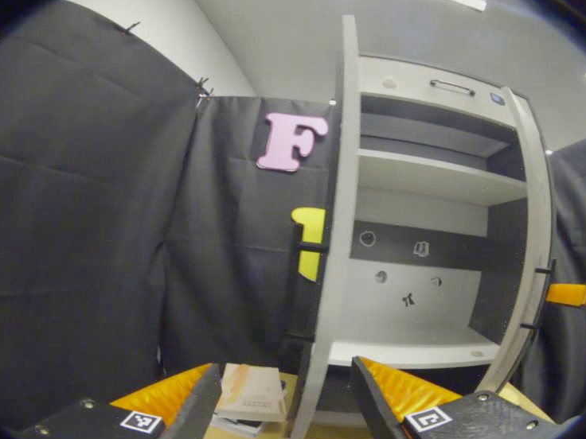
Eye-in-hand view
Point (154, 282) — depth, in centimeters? 92.9 centimeters.
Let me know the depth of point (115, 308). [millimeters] 707 millimeters.
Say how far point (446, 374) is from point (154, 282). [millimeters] 1187 millimeters.
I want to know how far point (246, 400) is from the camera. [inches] 22.5 inches.
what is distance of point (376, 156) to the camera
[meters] 0.503 meters.
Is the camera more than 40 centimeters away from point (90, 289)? Yep.
